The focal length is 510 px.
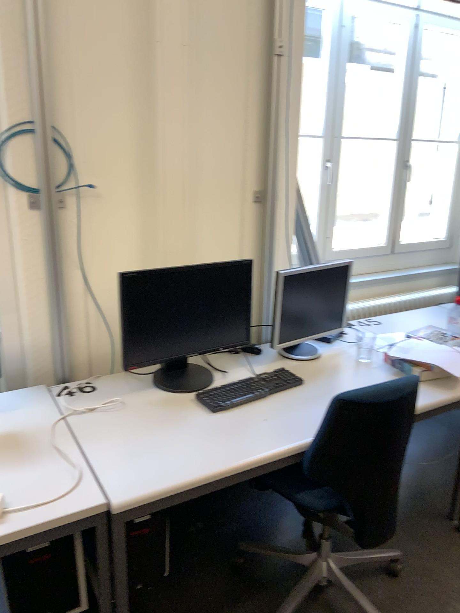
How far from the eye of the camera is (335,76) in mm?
3064

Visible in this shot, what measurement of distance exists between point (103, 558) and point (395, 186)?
2.98 metres

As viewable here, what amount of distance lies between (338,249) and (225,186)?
1.34 m

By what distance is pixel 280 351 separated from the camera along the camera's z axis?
2.30 meters

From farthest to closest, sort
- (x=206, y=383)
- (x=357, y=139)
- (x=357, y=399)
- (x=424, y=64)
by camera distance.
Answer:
(x=424, y=64)
(x=357, y=139)
(x=206, y=383)
(x=357, y=399)

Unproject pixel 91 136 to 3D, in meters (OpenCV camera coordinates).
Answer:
(-0.52, -0.62, 1.93)

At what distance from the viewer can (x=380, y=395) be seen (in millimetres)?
1524

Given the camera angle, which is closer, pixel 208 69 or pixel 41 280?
pixel 41 280

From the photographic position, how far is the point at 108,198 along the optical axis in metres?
2.03

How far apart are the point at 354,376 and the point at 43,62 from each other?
1659mm

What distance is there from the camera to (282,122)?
2.29 meters

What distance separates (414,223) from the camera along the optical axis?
3857mm

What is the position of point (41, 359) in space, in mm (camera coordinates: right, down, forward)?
(-749, 236, 2025)

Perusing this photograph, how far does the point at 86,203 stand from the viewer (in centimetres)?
199

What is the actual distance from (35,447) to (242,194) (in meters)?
1.38

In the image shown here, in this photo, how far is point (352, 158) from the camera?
10.9 ft

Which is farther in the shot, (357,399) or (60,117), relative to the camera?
(60,117)

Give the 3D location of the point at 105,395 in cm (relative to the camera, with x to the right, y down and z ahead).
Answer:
(-46, 35, 189)

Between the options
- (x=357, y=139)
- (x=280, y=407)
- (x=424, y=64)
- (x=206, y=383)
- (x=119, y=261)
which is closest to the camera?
(x=280, y=407)

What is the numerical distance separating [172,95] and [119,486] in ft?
4.71

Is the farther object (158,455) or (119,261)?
(119,261)

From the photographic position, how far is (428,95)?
3912 mm

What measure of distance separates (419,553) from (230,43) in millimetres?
2279
